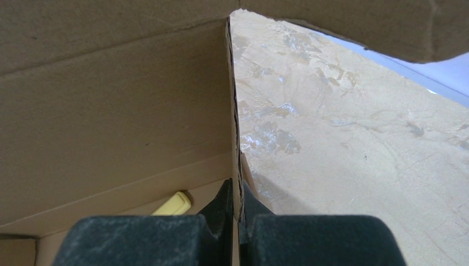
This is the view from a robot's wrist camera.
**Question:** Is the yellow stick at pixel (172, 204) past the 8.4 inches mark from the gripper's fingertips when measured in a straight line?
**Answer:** no

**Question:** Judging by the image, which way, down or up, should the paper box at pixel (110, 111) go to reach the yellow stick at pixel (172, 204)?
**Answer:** down

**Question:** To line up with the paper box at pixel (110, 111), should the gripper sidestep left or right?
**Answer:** left

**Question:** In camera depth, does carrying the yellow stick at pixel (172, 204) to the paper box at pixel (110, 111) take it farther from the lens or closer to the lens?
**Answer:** closer

